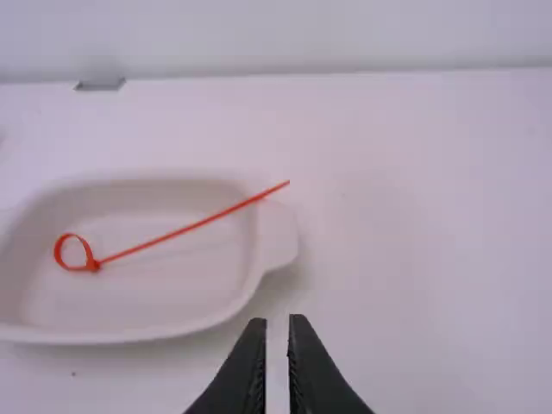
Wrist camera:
Which lies at the greater depth: the small grey bracket at (99,84) or the white dish at (272,241)? the small grey bracket
Tell me the depth offset from point (481,327) to point (263,150). Measure in centimetres. roughly 14.1 centimeters
in the picture how much farther away point (76,44) is than point (510,131)
Measure in centimetres. roughly 9.1 centimeters
